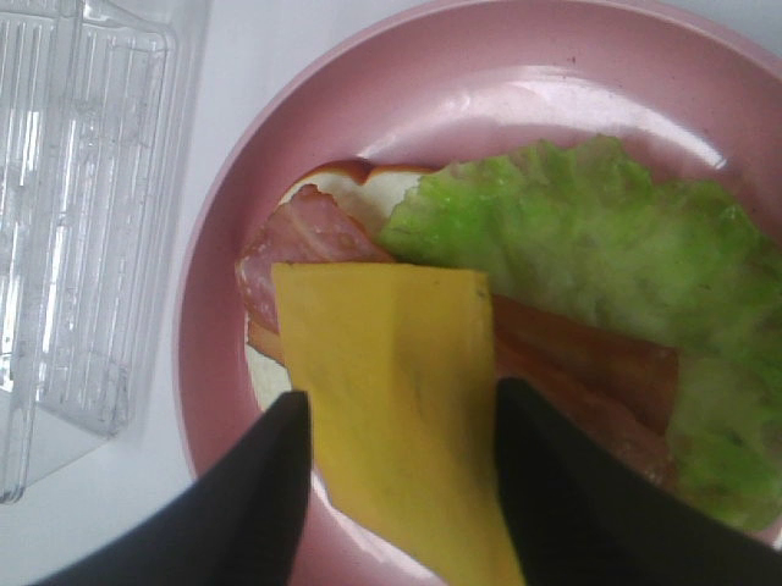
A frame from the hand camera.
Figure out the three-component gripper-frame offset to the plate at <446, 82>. 0.7 inches right, 2.4 inches up and 3.4 inches forward
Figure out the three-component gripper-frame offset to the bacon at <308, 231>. 0.9 inches left, 0.8 inches up and 2.7 inches forward
